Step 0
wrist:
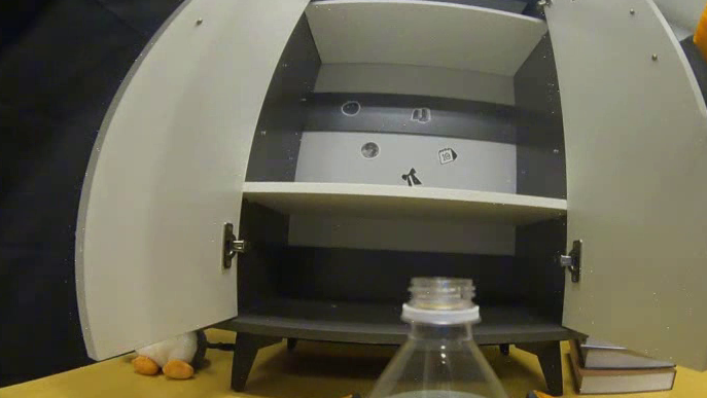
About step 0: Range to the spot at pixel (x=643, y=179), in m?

0.23

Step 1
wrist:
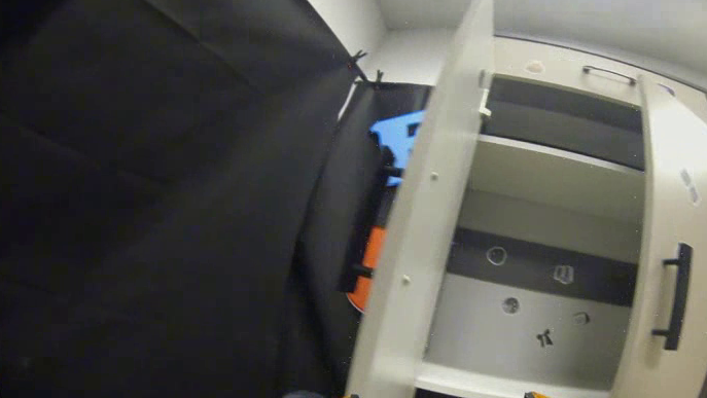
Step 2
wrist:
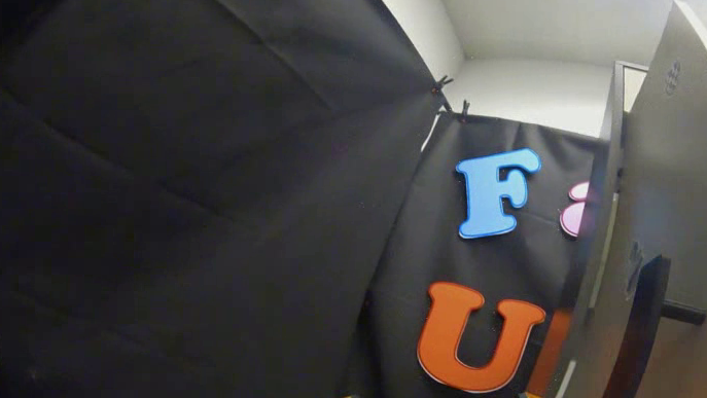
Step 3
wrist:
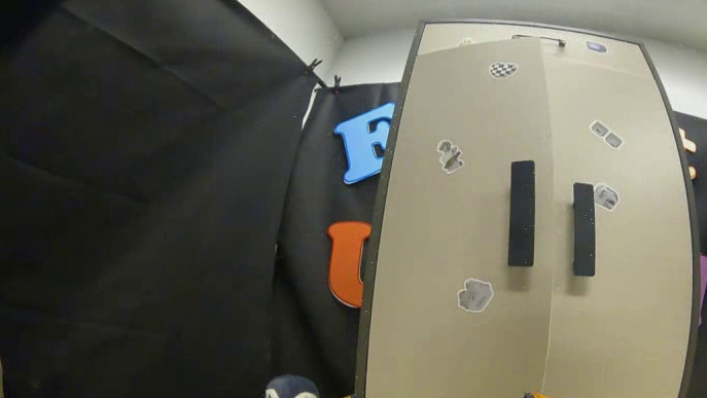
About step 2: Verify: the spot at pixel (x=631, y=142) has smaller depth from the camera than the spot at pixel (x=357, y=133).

Yep.

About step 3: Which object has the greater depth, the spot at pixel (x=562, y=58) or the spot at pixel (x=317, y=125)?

spot at pixel (x=317, y=125)

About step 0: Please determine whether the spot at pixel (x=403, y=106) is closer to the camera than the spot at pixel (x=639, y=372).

Nope.

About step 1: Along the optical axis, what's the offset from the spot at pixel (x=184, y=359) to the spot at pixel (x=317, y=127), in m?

0.50

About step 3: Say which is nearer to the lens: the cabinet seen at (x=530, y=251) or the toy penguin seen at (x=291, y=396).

cabinet

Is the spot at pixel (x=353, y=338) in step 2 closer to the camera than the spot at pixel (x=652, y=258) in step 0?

Nope.

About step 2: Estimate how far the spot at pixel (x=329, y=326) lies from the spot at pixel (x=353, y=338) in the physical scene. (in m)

0.11

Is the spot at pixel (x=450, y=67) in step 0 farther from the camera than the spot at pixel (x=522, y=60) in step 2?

Nope.

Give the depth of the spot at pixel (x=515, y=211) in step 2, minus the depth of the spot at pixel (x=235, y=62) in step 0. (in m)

0.49

